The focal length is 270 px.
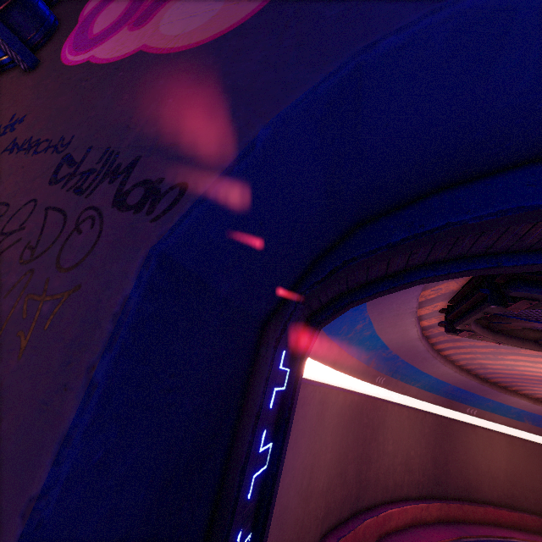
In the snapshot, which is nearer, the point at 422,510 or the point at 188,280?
the point at 188,280

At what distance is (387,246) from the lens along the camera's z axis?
4074 millimetres

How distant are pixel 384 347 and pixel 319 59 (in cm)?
1420

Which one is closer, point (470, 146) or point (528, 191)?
point (470, 146)

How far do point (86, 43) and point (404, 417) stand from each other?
85.0ft

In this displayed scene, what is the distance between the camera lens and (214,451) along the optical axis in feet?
10.4

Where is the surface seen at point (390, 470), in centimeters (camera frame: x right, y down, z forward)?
(843, 1403, 1906)

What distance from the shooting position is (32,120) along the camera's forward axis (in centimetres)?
324

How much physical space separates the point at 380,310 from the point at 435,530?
22043 mm

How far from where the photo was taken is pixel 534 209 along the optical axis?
3.71 meters

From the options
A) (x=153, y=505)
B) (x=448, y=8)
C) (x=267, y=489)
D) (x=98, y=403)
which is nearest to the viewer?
(x=98, y=403)

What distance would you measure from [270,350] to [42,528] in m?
2.80

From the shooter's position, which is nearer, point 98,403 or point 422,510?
point 98,403

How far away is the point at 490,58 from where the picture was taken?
2.49 meters

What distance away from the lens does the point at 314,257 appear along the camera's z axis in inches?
163

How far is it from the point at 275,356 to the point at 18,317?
289 cm

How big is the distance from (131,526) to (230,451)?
168 centimetres

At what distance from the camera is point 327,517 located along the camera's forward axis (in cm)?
1265

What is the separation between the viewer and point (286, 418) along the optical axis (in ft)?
18.0

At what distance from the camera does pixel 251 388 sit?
3.83 m

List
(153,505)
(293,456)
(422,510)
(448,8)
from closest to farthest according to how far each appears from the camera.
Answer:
(448,8), (153,505), (293,456), (422,510)

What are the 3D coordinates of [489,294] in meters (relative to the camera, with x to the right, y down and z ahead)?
(5.82, 0.62, 7.23)

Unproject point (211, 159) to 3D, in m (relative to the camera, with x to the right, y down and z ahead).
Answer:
(-0.46, -0.85, 2.07)
